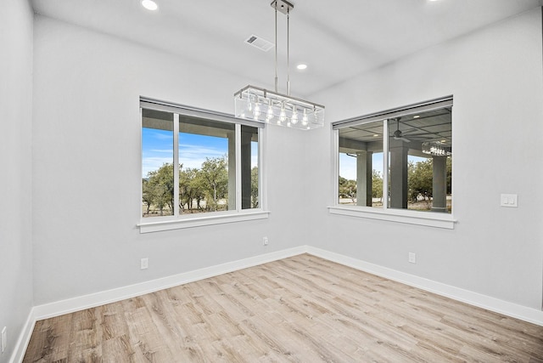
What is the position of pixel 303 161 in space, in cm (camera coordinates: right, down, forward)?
(58, -37, 473)

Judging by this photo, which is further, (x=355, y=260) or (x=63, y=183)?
(x=355, y=260)

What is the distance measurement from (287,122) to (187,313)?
7.09ft

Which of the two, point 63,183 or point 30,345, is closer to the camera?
point 30,345

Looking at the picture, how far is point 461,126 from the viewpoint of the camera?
2.86 metres

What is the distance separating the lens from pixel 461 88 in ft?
9.32

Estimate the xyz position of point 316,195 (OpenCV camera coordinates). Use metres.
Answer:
(0.78, 0.24, 4.54)

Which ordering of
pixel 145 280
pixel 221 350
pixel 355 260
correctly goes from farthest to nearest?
pixel 355 260 → pixel 145 280 → pixel 221 350

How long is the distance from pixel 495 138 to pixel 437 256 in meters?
1.41

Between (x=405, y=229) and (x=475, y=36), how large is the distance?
7.37 ft

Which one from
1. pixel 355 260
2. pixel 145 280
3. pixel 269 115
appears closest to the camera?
pixel 269 115

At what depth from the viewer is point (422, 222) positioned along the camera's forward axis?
10.4 feet

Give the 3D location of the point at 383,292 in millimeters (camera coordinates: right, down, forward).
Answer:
(1311, 1296, 3039)

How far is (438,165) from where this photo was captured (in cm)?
317

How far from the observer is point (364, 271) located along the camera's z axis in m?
3.74

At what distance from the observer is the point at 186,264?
3.36 metres

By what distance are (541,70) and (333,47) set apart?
1.93 meters

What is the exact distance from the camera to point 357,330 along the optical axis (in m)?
2.29

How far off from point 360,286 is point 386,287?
31cm

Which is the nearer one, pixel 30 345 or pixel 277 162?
pixel 30 345

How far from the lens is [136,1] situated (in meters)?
2.29

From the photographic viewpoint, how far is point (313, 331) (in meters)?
2.27

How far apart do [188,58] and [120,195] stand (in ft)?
6.16
